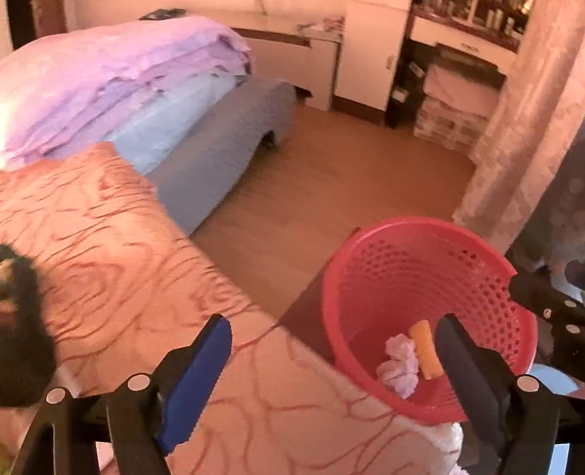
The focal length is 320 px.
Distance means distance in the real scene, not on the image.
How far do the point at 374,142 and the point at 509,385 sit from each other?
1468 millimetres

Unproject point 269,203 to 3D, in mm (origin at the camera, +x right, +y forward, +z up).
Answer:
(-83, 1115, 119)

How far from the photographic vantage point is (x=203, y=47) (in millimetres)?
848

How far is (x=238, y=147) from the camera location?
3.396ft

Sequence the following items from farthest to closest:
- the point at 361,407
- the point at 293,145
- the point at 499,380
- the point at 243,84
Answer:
the point at 293,145 > the point at 243,84 > the point at 361,407 > the point at 499,380

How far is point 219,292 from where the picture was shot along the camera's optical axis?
200mm

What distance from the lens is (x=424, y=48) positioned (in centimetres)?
135.2

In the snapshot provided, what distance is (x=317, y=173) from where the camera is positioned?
1.232 m

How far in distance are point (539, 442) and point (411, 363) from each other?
13.05 inches

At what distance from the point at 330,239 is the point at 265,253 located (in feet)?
0.709

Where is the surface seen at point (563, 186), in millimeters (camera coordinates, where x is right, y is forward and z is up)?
(725, 621, 144)

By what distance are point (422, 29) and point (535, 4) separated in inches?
20.25

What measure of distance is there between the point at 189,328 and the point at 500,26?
1.691 meters

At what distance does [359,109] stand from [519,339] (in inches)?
58.61

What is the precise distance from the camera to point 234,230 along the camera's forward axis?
3.389ft

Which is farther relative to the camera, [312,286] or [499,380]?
[312,286]

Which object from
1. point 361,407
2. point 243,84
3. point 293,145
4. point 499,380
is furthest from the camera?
point 293,145

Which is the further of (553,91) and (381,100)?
(381,100)

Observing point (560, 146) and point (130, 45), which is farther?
point (130, 45)

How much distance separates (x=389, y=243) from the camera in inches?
12.56

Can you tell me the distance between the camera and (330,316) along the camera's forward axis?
0.241 meters

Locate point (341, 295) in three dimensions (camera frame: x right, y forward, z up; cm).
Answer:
(4.5, 29.1, -5.4)

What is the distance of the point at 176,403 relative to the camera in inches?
2.76
